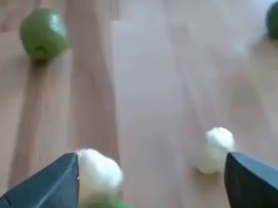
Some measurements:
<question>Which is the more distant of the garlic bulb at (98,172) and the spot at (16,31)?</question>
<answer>The spot at (16,31)</answer>
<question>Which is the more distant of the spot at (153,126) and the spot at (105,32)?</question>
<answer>The spot at (105,32)</answer>
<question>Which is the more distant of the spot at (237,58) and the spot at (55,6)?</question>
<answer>The spot at (55,6)</answer>
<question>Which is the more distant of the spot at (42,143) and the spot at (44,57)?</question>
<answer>The spot at (44,57)</answer>
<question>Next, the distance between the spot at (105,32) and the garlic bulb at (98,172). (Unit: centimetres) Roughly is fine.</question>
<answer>~21 centimeters</answer>
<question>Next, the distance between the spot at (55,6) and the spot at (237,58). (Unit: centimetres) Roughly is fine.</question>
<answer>~23 centimeters</answer>
